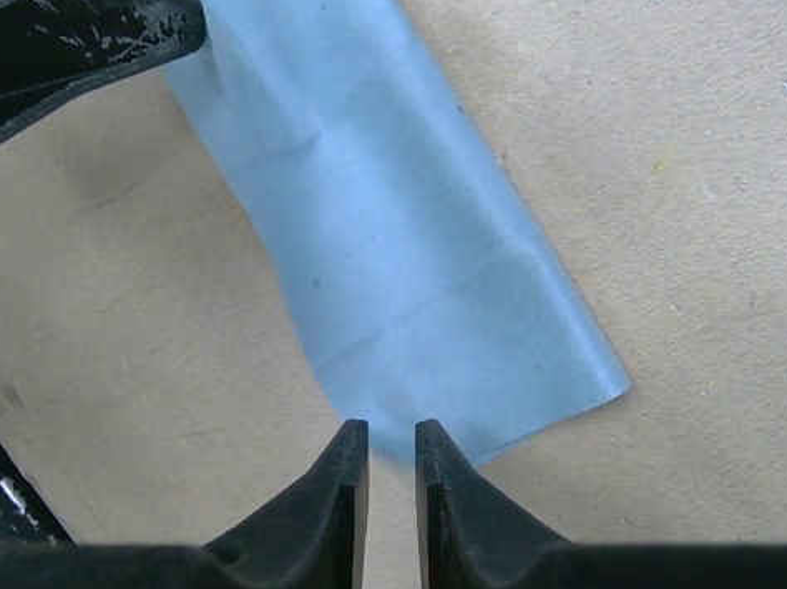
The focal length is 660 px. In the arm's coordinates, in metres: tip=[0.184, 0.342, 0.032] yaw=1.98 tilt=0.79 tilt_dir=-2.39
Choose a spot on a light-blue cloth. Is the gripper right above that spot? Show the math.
Light-blue cloth: pixel (435, 304)
Going straight down, the gripper lands at: (417, 413)
Offset right in the picture: about 0.005 m
Offset up in the picture: about 0.028 m
Picture right, in the arm's axes = (cos(yaw), sin(yaw)) = (cos(1.98), sin(1.98)) = (-0.398, 0.917)
Picture up, in the arm's axes = (-sin(yaw), cos(yaw)) = (-0.917, -0.398)
Move = offset right * picture right + offset up * picture up = 0.005 * (-0.398, 0.917) + 0.028 * (-0.917, -0.398) = (-0.028, -0.007) m
Goal = tip + move = (0.184, 0.342) + (-0.028, -0.007) = (0.156, 0.335) m
Length of the move = sqrt((-0.028)^2 + (-0.007)^2) = 0.029 m
Lined up (within 0.02 m)? 0.029 >= 0.02, so no
